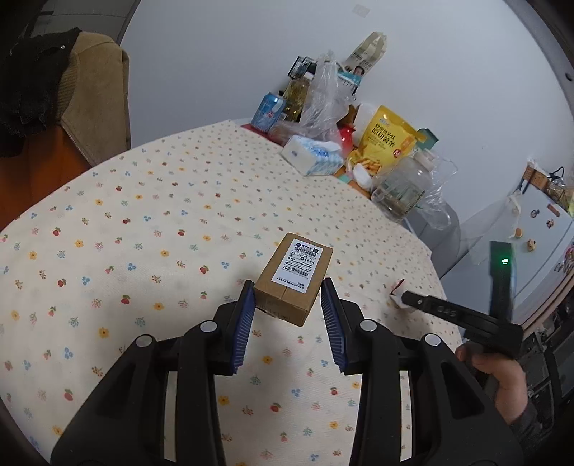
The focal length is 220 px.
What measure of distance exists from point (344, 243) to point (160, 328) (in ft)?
0.918

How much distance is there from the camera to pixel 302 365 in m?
0.156

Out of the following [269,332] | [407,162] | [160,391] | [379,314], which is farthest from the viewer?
[407,162]

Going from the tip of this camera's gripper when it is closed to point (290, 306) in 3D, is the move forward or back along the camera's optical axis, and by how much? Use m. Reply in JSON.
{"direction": "back", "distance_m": 0.022}

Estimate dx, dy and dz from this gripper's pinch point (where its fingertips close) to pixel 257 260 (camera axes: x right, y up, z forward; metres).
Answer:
(-0.030, 0.005, 0.089)

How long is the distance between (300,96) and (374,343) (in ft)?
2.370

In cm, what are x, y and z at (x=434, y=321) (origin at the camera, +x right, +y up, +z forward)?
(26.8, -16.5, 31.0)

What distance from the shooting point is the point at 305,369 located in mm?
154

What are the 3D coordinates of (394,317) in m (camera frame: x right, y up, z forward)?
(0.148, -0.120, 0.260)

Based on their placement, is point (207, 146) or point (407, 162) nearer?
point (207, 146)

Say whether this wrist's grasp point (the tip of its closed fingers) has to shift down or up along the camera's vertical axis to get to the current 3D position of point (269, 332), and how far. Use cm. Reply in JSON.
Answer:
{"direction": "down", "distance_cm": 4.9}

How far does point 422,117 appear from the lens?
0.785 metres

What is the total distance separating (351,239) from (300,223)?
10.3cm

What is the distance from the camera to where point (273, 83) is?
0.839 m

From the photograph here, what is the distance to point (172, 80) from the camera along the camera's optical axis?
86.0 cm

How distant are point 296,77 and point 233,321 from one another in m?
0.837

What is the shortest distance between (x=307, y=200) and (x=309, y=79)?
0.502 m

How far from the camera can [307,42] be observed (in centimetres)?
71.0

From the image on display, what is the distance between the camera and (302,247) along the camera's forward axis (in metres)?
0.132

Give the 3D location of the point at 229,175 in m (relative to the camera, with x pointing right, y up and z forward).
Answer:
(-0.086, 0.081, 0.314)

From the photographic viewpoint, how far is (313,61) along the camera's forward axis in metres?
0.623

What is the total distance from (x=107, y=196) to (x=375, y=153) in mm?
784

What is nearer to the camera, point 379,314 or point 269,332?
point 269,332

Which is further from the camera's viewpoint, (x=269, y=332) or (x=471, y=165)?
(x=471, y=165)

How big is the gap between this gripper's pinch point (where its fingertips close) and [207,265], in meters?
0.088

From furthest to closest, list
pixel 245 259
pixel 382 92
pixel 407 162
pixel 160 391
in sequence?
1. pixel 382 92
2. pixel 407 162
3. pixel 245 259
4. pixel 160 391

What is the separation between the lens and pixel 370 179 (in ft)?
2.191
